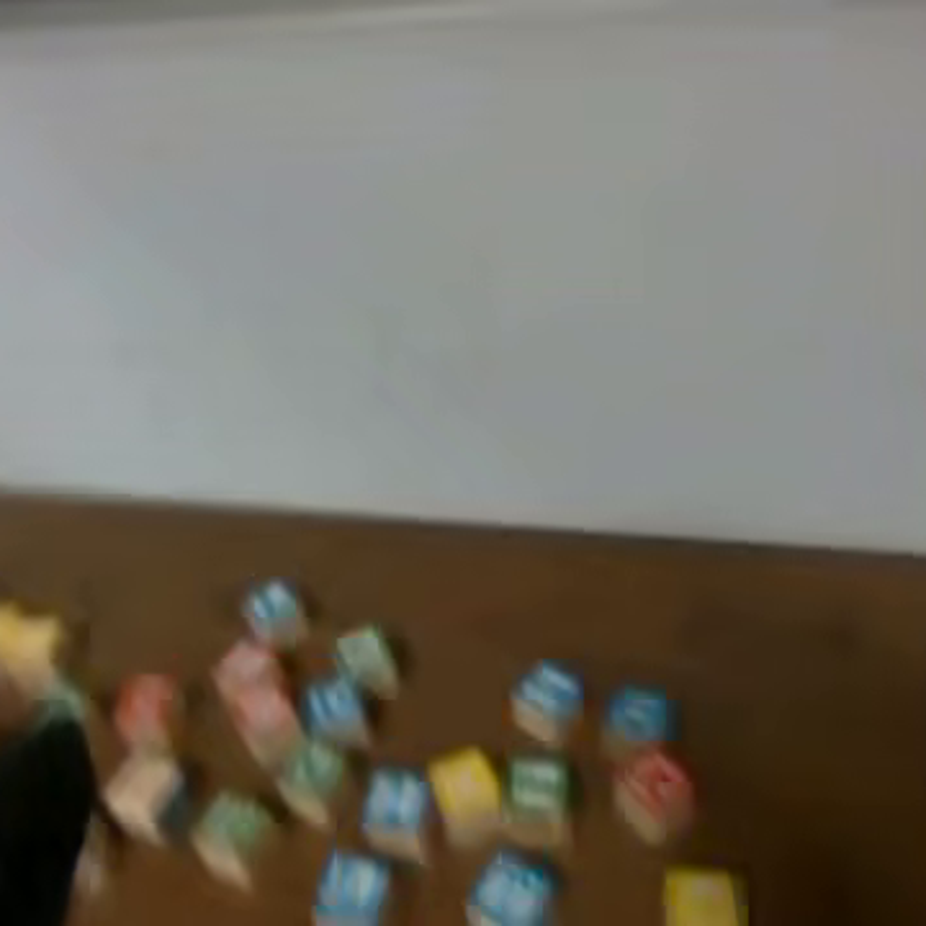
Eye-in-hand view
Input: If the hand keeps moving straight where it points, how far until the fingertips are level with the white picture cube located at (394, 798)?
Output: 26 cm
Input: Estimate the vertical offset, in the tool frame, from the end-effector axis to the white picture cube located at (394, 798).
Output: 28 cm down
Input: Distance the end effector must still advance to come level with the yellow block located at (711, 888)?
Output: 20 cm
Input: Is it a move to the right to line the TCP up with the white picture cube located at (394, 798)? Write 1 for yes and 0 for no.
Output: 0
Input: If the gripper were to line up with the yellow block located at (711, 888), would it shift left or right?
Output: Right
